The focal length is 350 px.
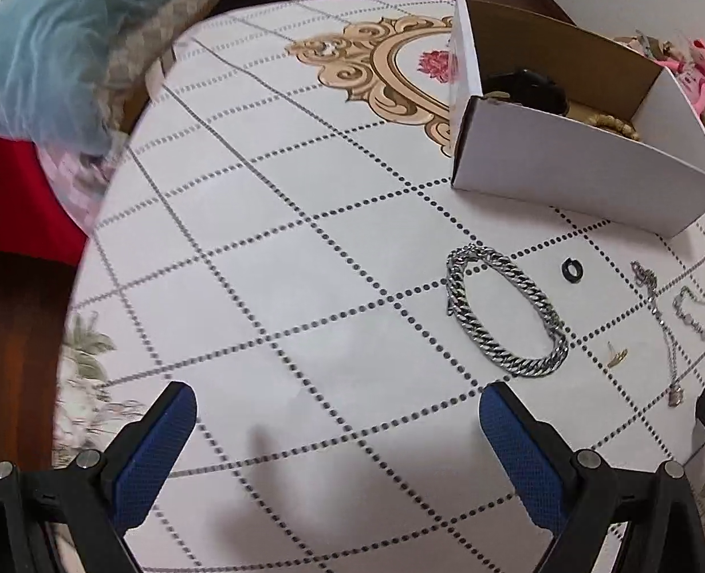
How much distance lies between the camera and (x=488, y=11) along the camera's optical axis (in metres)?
0.171

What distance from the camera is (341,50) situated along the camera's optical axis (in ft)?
0.824

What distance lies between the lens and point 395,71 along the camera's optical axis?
23.7 centimetres

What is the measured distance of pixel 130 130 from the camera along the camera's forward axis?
1.228 ft

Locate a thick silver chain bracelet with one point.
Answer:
[505, 321]

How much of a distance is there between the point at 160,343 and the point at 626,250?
289 millimetres

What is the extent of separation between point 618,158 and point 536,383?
0.403 feet

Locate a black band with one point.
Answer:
(526, 89)

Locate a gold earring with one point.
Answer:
(615, 355)

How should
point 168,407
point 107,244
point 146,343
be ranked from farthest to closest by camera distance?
point 107,244, point 146,343, point 168,407

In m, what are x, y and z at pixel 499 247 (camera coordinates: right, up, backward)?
(0.081, 0.021, -0.182)

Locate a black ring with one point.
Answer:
(572, 269)

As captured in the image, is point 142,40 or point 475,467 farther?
point 142,40

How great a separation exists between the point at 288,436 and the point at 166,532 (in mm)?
95

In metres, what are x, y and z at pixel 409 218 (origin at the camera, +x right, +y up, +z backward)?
(0.031, 0.038, -0.190)

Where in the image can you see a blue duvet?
[47, 37]

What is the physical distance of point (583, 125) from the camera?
12.3 cm

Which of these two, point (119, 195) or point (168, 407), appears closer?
point (168, 407)

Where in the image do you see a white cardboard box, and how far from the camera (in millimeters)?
[580,163], 146 millimeters

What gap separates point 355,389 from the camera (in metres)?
0.161

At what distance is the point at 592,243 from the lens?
17.9cm

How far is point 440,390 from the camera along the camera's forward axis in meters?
0.159

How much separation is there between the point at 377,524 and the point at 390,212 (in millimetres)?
162
